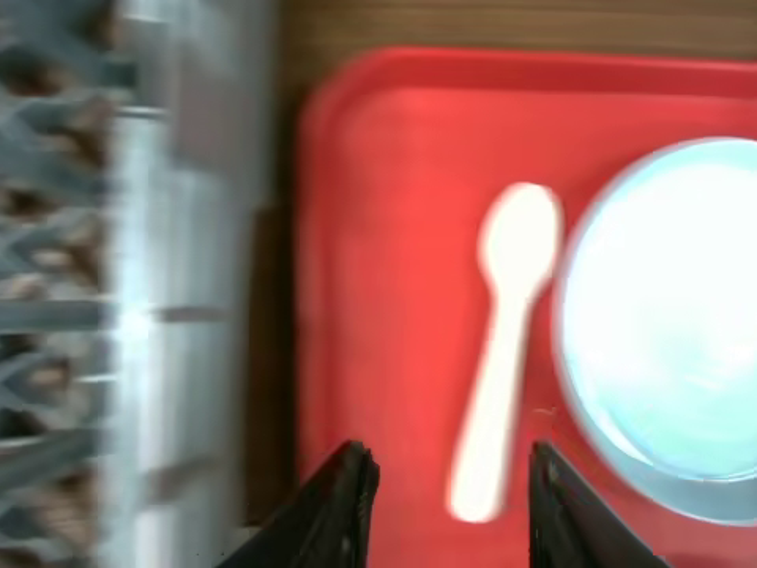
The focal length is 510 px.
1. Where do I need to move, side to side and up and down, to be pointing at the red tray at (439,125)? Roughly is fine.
1 cm to the left; 3 cm up.
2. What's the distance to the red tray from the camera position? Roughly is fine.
About 25 cm.
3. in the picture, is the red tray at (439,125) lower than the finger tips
No.
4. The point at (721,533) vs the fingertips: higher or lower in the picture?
Lower.
